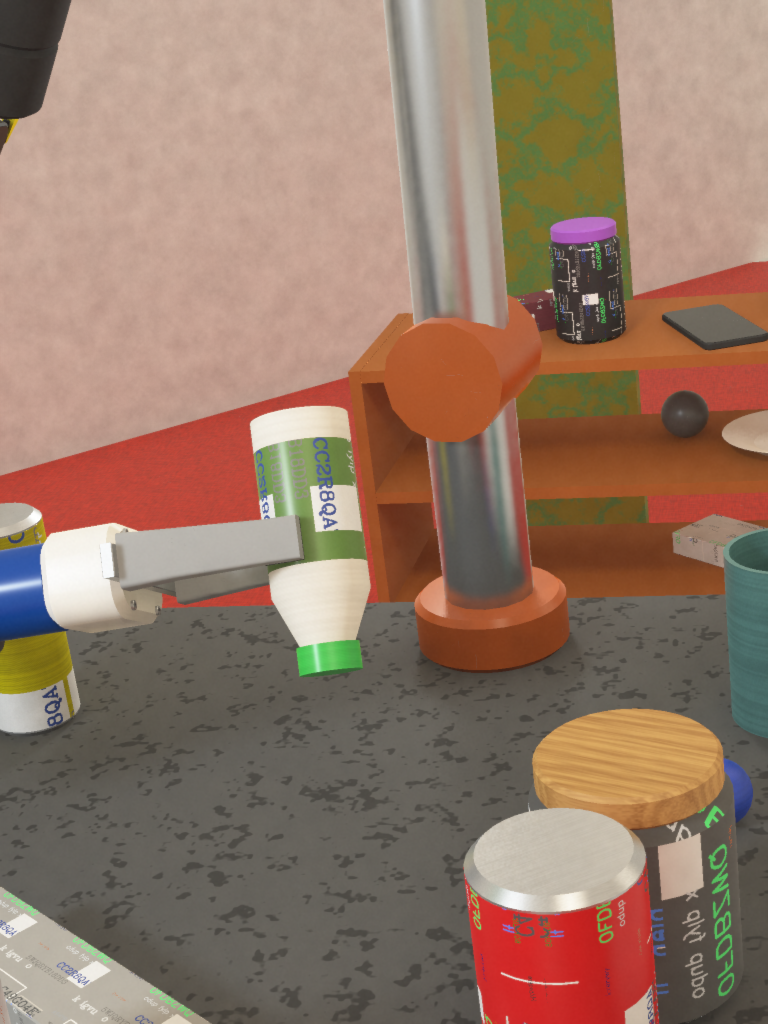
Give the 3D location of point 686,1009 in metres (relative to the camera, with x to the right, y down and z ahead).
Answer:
(0.123, 0.203, 0.695)

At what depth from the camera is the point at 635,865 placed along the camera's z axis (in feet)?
1.98

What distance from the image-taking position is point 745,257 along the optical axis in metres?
5.20

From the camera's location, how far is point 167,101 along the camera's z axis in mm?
4110

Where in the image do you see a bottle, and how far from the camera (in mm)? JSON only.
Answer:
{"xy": [330, 532], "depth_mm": 788}

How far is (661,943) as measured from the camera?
68.2 cm

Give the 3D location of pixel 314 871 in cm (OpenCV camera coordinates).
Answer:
(-3.5, 17.9, 84.8)

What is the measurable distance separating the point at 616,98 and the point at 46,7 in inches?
67.94

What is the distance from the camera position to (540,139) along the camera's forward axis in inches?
103.91

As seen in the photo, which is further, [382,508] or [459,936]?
[382,508]

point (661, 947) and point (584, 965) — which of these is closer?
point (584, 965)

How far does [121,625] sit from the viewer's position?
830 millimetres

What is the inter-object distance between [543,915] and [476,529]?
447mm

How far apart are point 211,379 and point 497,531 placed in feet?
11.13

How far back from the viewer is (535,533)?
2.15 meters

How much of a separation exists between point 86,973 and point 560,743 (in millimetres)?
224

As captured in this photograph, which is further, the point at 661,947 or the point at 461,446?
the point at 461,446

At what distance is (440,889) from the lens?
820 millimetres
